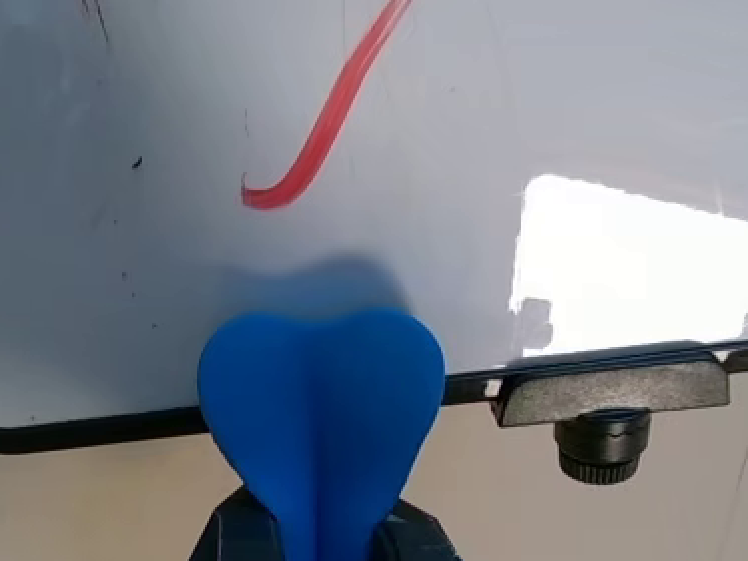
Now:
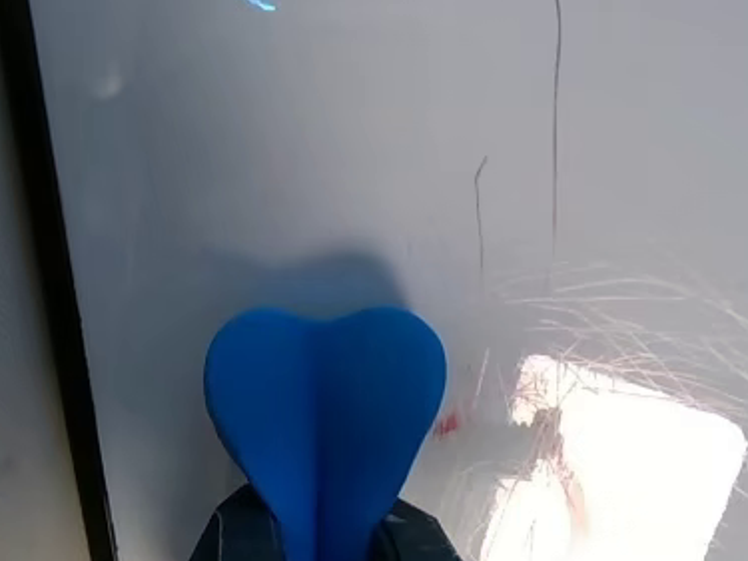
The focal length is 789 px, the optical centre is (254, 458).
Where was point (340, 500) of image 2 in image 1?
moved
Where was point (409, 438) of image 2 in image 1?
on the gripper
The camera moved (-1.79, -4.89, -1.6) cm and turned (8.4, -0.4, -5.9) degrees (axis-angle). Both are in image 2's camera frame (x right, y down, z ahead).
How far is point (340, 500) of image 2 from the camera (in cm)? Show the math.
Match in image 1: it moved, so can't triangulate
Depth: about 10.3 cm
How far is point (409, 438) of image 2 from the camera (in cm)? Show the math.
Match in image 1: it moves with the camera, so can't triangulate
Depth: about 10.2 cm
